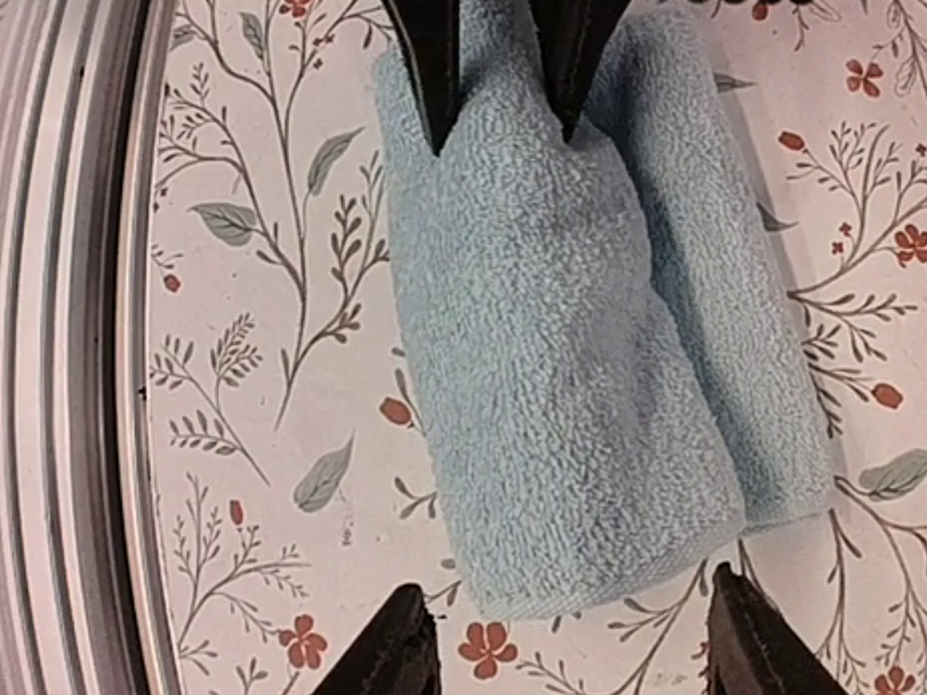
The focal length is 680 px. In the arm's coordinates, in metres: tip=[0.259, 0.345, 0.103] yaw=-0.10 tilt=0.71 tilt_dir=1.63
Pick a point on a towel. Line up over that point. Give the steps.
Towel: pixel (580, 456)
Spot straight below the gripper: (596, 568)
Offset right in the picture ≈ -0.002 m
Offset up in the picture ≈ 0.023 m
Picture right, in the arm's axes = (cos(yaw), sin(yaw)) = (cos(-0.10), sin(-0.10)) = (0.995, -0.100)
Picture up, in the arm's axes = (-sin(yaw), cos(yaw)) = (0.100, 0.995)
Move = offset right · picture right + offset up · picture up = -0.002 · (0.995, -0.100) + 0.023 · (0.100, 0.995) = (0.000, 0.023) m
Goal = tip + move = (0.259, 0.345) + (0.000, 0.023) = (0.259, 0.368) m
Length of the move = √(0.000² + 0.023²) = 0.023 m
Lined up to begin with (within 0.02 m)? 0.023 ≥ 0.02, so no
